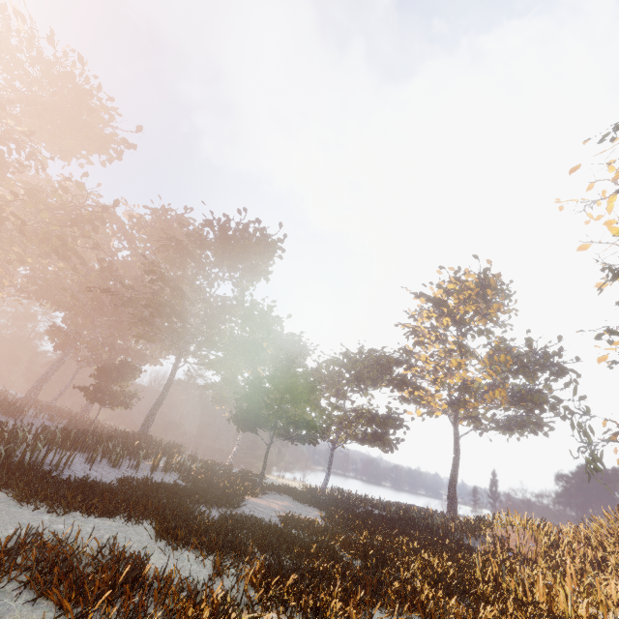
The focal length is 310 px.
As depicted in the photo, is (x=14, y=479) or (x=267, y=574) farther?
(x=14, y=479)

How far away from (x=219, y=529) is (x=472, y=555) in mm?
14689

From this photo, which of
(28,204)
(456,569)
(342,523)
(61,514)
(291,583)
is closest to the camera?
(291,583)

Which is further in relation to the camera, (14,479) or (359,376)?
(359,376)

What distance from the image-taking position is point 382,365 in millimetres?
40125

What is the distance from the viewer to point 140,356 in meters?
49.5

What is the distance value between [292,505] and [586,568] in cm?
1655

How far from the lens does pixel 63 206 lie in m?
32.7

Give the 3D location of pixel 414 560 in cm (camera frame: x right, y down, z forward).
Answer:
(391, 934, 1152)

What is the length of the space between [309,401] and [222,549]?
13818mm

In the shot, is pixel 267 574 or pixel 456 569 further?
pixel 456 569

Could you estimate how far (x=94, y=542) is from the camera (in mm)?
7070

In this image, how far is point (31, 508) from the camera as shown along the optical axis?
27.3 feet

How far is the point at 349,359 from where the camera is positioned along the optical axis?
136 ft

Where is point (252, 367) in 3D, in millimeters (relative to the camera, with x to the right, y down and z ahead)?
(-7535, 7664, 41219)

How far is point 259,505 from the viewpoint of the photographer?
53.0ft

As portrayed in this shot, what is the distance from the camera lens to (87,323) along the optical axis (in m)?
45.9

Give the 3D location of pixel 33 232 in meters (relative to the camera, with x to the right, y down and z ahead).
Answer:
(-29.11, -8.11, 32.62)

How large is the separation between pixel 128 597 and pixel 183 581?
187 centimetres

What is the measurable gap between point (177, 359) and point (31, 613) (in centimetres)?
3151

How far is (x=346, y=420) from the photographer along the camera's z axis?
120ft

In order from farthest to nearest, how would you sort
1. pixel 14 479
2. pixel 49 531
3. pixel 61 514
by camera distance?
pixel 14 479 → pixel 61 514 → pixel 49 531

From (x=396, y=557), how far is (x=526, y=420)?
1449 inches
